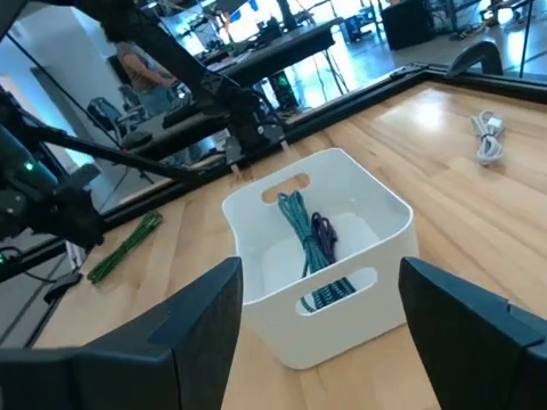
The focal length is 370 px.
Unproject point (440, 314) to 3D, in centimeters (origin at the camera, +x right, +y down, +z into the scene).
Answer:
(3.8, 2.5, 8.1)

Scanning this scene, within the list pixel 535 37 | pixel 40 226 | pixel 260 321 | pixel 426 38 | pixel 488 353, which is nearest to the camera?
pixel 488 353

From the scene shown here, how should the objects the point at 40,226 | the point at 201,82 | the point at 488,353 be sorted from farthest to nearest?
the point at 201,82, the point at 40,226, the point at 488,353

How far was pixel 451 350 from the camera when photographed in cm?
7.7

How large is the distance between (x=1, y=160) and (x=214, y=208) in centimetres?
29.9

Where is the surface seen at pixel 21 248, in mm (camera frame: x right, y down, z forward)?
(-556, 97, 830)

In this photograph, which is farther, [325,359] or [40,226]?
[40,226]

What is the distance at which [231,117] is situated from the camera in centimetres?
71.7

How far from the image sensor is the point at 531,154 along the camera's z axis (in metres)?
0.39

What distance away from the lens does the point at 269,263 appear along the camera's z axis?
0.42 metres

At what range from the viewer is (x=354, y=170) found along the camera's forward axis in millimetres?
360

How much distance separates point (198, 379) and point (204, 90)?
0.65 meters

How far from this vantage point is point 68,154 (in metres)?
0.78

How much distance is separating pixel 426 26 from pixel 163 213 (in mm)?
4615

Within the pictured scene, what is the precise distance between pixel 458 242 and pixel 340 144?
36.0 centimetres

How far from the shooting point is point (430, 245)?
0.33 meters

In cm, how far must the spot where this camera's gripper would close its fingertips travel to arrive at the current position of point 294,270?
28.6

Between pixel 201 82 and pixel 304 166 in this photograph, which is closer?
pixel 304 166

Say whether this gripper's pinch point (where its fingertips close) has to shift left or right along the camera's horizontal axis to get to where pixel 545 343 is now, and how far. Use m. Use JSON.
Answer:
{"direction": "right", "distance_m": 0.028}

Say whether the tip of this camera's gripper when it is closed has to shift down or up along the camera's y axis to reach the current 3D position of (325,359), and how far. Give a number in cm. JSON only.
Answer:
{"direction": "down", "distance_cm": 9.9}

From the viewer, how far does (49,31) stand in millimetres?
4507

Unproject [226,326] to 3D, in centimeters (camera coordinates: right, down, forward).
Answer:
(-1.1, 2.8, 8.5)

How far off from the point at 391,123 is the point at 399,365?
476 millimetres

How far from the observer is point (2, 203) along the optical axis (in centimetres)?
44.9

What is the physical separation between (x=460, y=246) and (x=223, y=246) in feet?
0.99

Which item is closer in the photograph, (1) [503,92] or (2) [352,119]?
(1) [503,92]

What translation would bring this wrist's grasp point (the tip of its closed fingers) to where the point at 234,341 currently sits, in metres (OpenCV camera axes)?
(-0.026, 0.015, -0.015)
